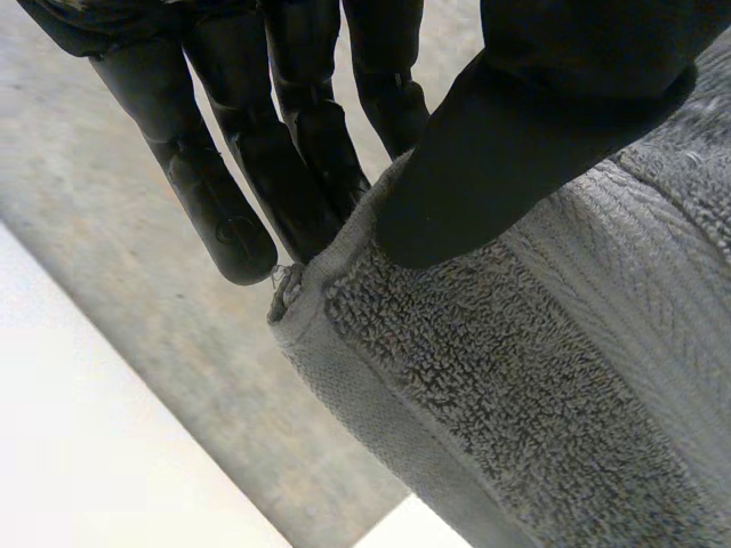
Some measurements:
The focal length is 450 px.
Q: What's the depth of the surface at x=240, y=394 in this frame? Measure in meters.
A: 0.68
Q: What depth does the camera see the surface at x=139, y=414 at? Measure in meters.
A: 0.64
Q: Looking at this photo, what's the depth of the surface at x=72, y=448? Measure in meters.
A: 0.59
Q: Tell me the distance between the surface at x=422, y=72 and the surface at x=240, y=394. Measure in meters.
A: 0.58
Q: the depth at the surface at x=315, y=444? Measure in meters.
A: 0.70
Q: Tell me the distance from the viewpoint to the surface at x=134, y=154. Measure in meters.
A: 0.66
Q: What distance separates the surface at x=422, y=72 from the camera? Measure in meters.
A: 0.71
